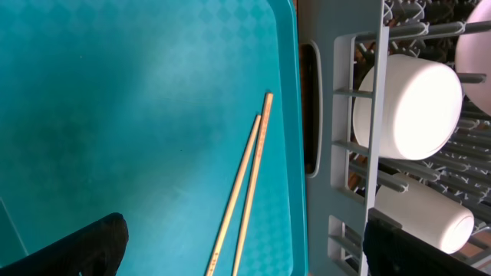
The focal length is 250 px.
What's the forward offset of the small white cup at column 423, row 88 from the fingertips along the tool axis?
156 millimeters.
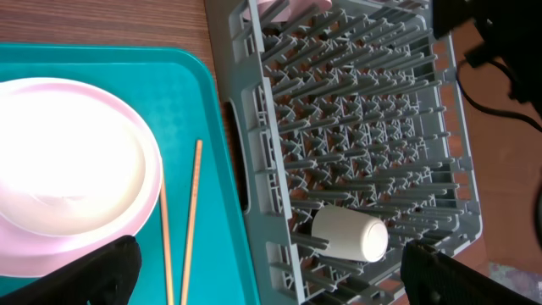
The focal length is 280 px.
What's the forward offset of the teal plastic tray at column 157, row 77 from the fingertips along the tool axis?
274 millimeters.
